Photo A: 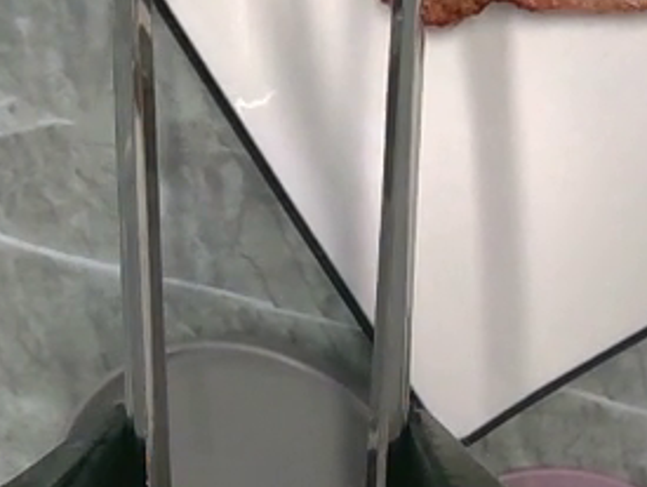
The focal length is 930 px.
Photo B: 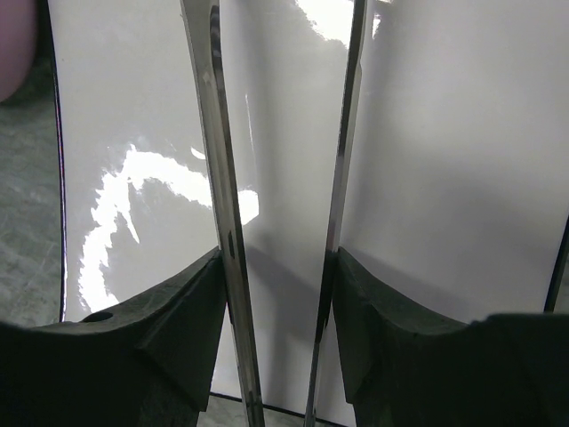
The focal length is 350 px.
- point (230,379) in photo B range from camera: 16.7cm
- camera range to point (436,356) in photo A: 24.6cm
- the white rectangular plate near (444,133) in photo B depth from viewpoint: 13.0cm
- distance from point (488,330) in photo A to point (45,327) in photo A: 12.8cm
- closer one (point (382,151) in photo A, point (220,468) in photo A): point (382,151) in photo A
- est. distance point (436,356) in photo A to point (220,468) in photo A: 7.9cm
